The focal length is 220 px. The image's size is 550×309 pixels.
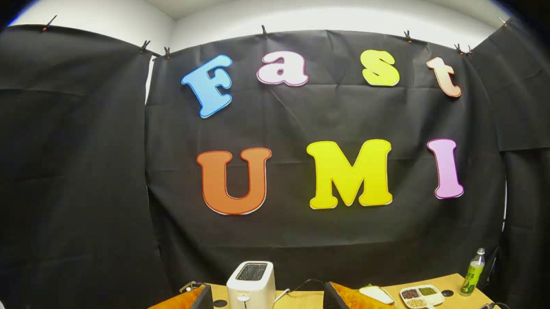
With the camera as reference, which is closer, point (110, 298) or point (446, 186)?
point (110, 298)

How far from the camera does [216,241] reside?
2.579ft

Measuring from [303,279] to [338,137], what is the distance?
647 mm

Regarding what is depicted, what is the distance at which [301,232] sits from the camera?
0.771 m

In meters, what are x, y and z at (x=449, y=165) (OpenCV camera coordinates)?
(0.743, 0.010, 0.731)

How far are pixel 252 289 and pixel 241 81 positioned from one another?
883 millimetres

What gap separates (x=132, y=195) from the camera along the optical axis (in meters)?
0.726

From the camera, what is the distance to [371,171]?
0.789 metres

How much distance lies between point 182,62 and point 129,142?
1.711 feet

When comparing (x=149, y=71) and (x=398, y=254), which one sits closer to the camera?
(x=398, y=254)

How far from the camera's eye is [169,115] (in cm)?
90.8

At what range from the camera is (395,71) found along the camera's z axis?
2.774 ft

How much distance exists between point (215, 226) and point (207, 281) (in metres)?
0.309

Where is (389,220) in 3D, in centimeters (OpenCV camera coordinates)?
(44.7, 27.2, 73.7)

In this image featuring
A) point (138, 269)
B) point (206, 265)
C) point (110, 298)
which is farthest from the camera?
point (206, 265)

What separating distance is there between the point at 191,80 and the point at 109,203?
0.691 m

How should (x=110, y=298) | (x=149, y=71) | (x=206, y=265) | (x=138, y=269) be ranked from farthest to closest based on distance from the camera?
(x=149, y=71)
(x=206, y=265)
(x=138, y=269)
(x=110, y=298)

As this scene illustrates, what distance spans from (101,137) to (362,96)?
103.7 cm

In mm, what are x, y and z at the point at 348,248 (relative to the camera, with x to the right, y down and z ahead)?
(283, 395, 728)

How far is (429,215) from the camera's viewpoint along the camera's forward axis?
709 millimetres

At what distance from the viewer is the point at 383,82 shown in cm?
84.5

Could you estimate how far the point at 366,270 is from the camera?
0.703 metres

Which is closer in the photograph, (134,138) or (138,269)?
(138,269)
